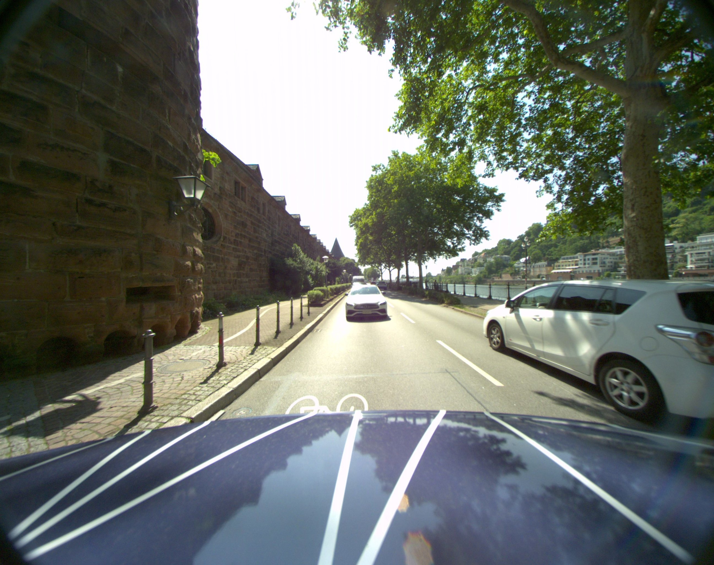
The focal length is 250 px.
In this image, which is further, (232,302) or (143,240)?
(232,302)

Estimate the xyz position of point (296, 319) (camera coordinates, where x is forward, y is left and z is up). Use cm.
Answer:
(1073, 265, -143)

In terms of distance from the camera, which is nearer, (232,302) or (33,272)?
(33,272)

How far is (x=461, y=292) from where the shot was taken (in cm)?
2536

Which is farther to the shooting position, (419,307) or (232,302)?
(419,307)

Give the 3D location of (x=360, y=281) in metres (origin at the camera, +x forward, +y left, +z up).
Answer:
(40.80, -0.27, 0.66)

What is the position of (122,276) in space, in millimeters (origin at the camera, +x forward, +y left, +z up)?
(4599, 4333, 162)

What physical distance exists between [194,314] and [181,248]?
1831 millimetres

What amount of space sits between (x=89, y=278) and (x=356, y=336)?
627 cm

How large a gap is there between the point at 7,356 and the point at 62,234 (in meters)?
1.86

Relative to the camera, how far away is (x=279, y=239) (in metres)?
24.1

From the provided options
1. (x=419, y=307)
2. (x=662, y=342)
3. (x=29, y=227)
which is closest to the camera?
(x=662, y=342)

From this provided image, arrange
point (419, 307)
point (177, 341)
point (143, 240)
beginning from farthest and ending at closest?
point (419, 307) > point (177, 341) > point (143, 240)

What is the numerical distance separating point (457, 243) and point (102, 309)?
36.9m

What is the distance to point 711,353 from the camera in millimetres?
2187

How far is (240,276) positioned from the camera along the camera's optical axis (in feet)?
52.5

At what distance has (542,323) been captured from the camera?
4.20 meters

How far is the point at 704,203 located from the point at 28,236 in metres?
16.9

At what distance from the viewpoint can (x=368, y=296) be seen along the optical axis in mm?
13313

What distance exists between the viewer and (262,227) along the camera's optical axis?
1998 centimetres

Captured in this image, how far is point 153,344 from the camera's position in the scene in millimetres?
5437

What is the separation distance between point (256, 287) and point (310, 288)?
528 inches

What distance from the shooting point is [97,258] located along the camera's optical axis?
426cm
